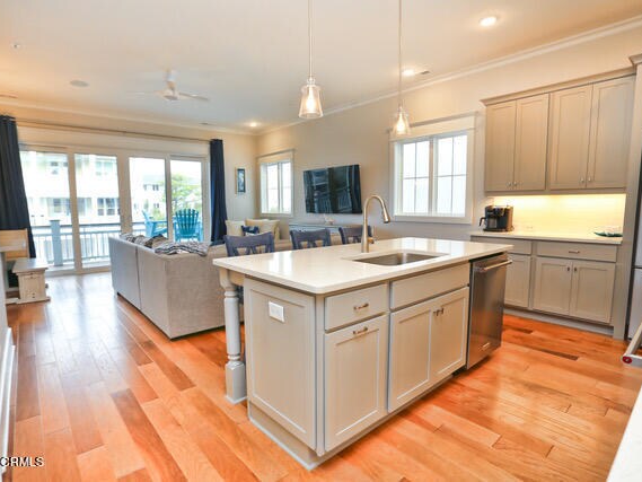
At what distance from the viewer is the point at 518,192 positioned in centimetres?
387

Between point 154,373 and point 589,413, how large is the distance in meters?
2.84

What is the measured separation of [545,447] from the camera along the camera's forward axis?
6.08ft

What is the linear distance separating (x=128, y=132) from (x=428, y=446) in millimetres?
6700

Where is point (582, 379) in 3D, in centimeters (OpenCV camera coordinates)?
(181, 96, 253)

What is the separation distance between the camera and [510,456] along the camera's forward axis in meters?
1.79

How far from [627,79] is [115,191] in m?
7.11

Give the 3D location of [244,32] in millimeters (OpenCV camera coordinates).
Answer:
(-727, -1964, 3309)

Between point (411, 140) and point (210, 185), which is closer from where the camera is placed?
point (411, 140)

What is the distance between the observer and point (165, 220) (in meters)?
6.83

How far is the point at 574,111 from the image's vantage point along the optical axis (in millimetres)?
3432

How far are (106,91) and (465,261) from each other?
17.2 feet

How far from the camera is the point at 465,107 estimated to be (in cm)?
441

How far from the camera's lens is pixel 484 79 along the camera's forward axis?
423cm

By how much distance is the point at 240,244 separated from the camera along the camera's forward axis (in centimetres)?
273

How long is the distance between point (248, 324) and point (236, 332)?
0.27 m

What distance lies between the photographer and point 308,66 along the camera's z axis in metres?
4.09

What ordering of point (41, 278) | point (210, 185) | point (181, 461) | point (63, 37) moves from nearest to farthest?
point (181, 461), point (63, 37), point (41, 278), point (210, 185)

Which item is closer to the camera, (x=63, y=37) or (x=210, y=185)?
(x=63, y=37)

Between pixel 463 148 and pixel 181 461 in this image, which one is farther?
pixel 463 148

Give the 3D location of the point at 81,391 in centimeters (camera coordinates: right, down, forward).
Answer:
(-161, 101, 232)

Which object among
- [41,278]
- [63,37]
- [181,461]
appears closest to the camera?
[181,461]

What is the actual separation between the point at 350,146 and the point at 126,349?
4373 millimetres
